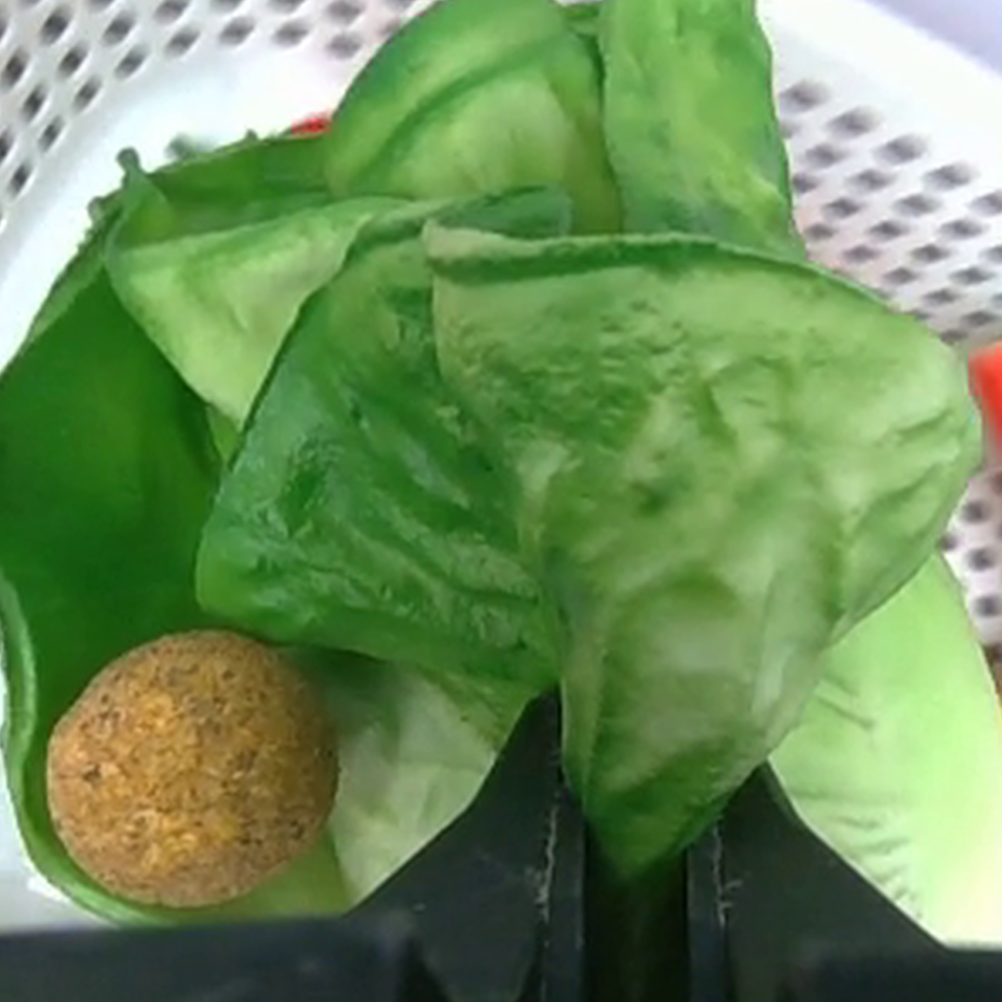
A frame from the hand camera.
- Does the speckled orange ball seen at 191,763 stretch wider than 0.5 inches?
- yes
- What's the depth of the speckled orange ball seen at 191,763 in this frame? (Unit: inches)
- The distance from the camera to the speckled orange ball seen at 191,763 is 4.9 inches.
